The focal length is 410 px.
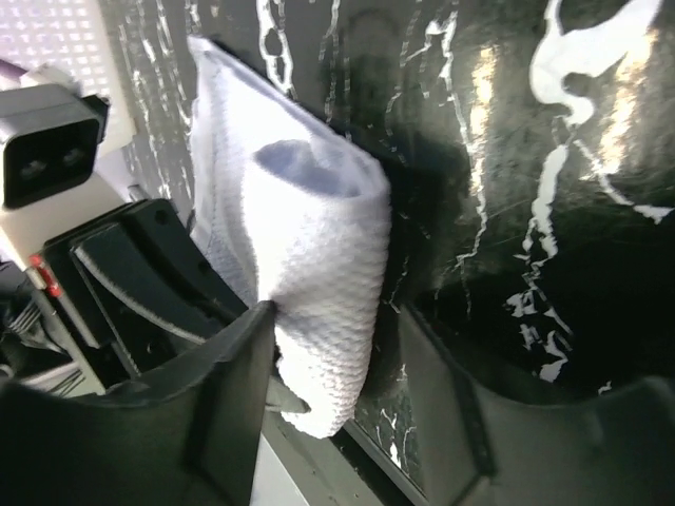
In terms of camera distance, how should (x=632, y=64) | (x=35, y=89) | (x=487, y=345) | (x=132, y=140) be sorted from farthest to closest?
1. (x=132, y=140)
2. (x=35, y=89)
3. (x=487, y=345)
4. (x=632, y=64)

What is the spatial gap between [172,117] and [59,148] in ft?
0.603

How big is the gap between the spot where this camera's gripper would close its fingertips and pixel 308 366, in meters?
0.027

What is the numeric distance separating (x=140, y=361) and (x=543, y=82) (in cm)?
19.2

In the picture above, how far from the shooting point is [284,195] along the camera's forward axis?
0.124 m

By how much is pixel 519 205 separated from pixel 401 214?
1.75 inches

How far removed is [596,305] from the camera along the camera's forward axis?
93mm

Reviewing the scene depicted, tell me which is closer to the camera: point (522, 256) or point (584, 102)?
point (584, 102)

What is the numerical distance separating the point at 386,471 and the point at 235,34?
197 millimetres

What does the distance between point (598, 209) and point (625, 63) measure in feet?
0.091

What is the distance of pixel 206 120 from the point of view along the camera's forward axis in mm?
246

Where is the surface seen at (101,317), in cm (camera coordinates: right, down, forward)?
(-10.7, 2.7, 18.2)

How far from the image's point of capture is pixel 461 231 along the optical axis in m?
0.119

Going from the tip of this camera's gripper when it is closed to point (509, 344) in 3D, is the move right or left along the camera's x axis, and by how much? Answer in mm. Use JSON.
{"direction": "right", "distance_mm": 50}

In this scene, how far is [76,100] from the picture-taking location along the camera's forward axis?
17.0 cm

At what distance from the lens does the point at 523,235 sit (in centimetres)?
10.3

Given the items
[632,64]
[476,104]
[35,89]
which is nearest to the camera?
[632,64]

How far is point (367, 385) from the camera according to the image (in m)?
0.198

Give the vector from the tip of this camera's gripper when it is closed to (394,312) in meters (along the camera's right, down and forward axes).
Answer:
(0.022, 0.002, 0.010)

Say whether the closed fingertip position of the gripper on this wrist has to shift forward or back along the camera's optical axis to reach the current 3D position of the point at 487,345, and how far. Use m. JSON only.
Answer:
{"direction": "back", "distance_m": 0.024}

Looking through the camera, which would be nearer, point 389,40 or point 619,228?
point 619,228

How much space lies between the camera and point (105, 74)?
0.440 metres

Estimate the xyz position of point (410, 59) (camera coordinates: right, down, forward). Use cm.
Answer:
(1.9, -5.5, 11.4)

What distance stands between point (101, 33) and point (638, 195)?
0.516 meters

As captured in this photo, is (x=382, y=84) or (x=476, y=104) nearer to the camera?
(x=476, y=104)

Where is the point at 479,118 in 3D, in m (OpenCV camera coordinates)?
(0.034, -0.035, 0.102)

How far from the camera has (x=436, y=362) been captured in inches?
3.63
